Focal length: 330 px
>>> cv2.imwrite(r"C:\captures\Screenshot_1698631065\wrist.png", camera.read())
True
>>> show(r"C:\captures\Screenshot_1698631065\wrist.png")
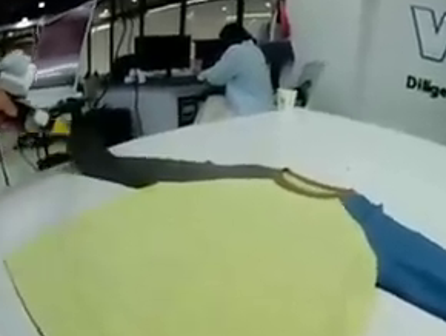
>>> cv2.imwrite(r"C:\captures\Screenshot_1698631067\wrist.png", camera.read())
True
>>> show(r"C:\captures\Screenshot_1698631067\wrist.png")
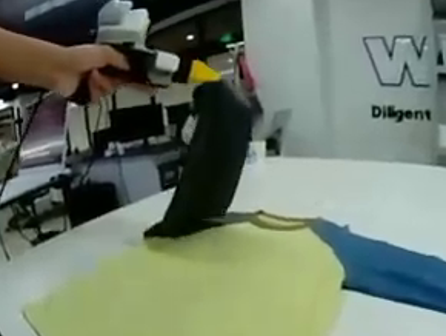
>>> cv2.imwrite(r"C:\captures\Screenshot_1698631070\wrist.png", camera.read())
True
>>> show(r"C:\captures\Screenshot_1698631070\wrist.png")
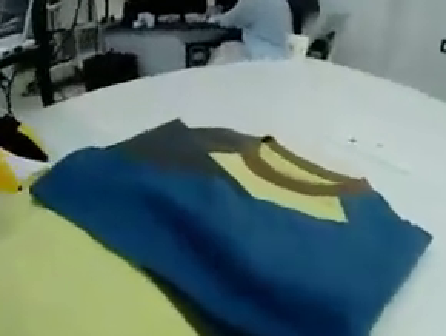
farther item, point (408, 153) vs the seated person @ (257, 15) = seated person @ (257, 15)
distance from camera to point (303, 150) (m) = 0.37
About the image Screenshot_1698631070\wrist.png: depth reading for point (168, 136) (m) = 0.37
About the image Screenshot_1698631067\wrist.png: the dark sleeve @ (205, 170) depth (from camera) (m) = 0.48
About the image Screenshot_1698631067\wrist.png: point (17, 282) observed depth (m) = 0.47
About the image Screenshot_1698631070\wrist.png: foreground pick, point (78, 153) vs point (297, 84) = point (78, 153)
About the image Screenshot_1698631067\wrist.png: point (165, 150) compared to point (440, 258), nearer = point (440, 258)
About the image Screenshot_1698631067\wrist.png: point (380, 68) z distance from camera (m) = 2.48
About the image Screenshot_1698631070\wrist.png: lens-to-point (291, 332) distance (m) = 0.15
